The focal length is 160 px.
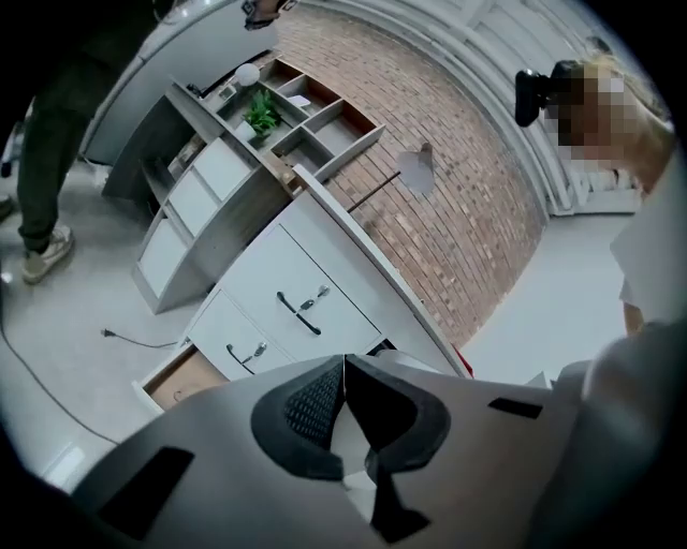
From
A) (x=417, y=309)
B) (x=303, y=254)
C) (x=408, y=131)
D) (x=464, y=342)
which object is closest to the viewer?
(x=417, y=309)

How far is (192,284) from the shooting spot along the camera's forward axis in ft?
1.859

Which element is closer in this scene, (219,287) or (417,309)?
(417,309)

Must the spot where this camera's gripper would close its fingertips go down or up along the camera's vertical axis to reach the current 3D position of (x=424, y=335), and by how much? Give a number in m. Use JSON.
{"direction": "down", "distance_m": 0.085}

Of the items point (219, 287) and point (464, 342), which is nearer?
point (219, 287)

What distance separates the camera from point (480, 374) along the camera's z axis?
2.511ft

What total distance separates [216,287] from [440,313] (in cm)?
113.5

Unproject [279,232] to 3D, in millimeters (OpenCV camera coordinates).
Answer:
(-116, -81, 284)

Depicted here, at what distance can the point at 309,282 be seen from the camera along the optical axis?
0.300m

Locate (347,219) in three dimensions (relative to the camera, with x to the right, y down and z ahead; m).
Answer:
(0.007, -0.083, 0.229)

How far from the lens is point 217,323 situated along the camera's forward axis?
0.305 m

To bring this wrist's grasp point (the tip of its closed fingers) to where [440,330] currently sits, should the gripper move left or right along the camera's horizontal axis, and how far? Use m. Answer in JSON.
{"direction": "right", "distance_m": 0.171}

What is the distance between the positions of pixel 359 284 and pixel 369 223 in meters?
0.611

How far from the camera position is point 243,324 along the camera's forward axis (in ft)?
1.007

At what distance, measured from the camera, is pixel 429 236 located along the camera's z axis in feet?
2.822

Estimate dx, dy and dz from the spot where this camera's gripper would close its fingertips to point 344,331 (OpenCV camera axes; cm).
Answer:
(-0.5, 6.0, 20.7)

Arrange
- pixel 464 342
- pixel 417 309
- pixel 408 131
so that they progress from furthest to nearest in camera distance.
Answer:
pixel 464 342 > pixel 408 131 > pixel 417 309

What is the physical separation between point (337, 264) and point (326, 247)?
0.037 metres

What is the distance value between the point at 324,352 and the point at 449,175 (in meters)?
1.156

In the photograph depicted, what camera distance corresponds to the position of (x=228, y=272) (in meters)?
0.290

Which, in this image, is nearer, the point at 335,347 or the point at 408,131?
the point at 335,347

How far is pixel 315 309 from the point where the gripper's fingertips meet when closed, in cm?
20.7

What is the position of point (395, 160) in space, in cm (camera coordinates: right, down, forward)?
(29.8, -65.2, 77.8)

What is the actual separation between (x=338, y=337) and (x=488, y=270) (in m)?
1.220

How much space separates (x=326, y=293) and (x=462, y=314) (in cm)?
110.6

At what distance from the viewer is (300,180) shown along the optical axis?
0.820 feet

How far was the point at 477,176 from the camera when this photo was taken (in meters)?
0.813
